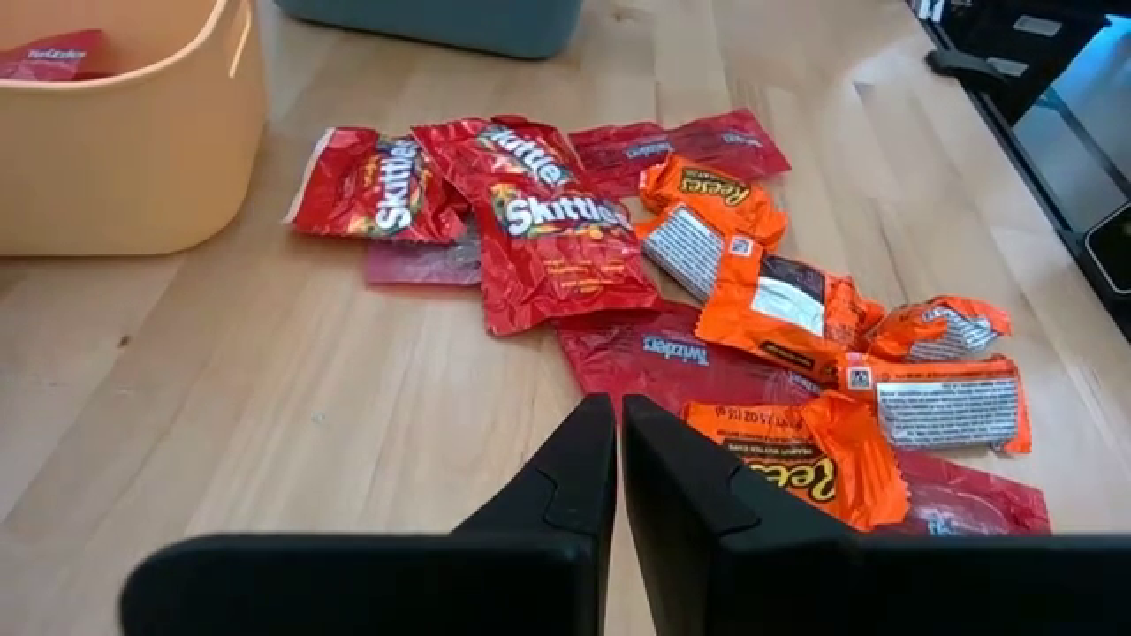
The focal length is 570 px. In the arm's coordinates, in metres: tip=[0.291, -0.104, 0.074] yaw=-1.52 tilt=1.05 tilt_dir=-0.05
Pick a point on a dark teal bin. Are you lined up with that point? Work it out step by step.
Dark teal bin: pixel (508, 27)
Where the gripper would land, going straight down: (557, 560)
Offset right in the image ≈ -0.038 m
Offset up in the image ≈ 0.284 m
Image right, in the arm's axes = (cos(yaw), sin(yaw)) = (cos(-1.52), sin(-1.52)) = (0.051, -0.999)
Image up, in the arm's axes = (-sin(yaw), cos(yaw)) = (0.999, 0.051)
Move = offset right · image right + offset up · image up = -0.038 · (0.051, -0.999) + 0.284 · (0.999, 0.051) = (0.282, 0.052) m
Goal = tip + move = (0.291, -0.104) + (0.282, 0.052) = (0.573, -0.052) m
Length of the move = √(0.282² + 0.052²) = 0.287 m
Lined up (within 0.02 m)? 0.287 ≥ 0.02, so no
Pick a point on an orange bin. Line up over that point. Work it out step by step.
Orange bin: pixel (128, 147)
Where the gripper would land, going straight down: (557, 560)
Offset right in the image ≈ -0.141 m
Offset up in the image ≈ 0.094 m
Image right, in the arm's axes = (cos(yaw), sin(yaw)) = (cos(-1.52), sin(-1.52)) = (0.051, -0.999)
Image up, in the arm's axes = (-sin(yaw), cos(yaw)) = (0.999, 0.051)
Move = offset right · image right + offset up · image up = -0.141 · (0.051, -0.999) + 0.094 · (0.999, 0.051) = (0.087, 0.146) m
Goal = tip + move = (0.291, -0.104) + (0.087, 0.146) = (0.378, 0.042) m
Length of the move = √(0.087² + 0.146²) = 0.170 m
Already lined up (within 0.02 m)? 0.170 ≥ 0.02, so no
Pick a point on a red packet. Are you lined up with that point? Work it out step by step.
Red packet: pixel (48, 59)
Where the gripper would land, going straight down: (557, 560)
Offset right in the image ≈ -0.224 m
Offset up in the image ≈ 0.183 m
Image right, in the arm's axes = (cos(yaw), sin(yaw)) = (cos(-1.52), sin(-1.52)) = (0.051, -0.999)
Image up, in the arm's axes = (-sin(yaw), cos(yaw)) = (0.999, 0.051)
Move = offset right · image right + offset up · image up = -0.224 · (0.051, -0.999) + 0.183 · (0.999, 0.051) = (0.171, 0.233) m
Goal = tip + move = (0.291, -0.104) + (0.171, 0.233) = (0.462, 0.129) m
Length of the move = √(0.171² + 0.233²) = 0.289 m
Lined up (within 0.02 m)? 0.289 ≥ 0.02, so no
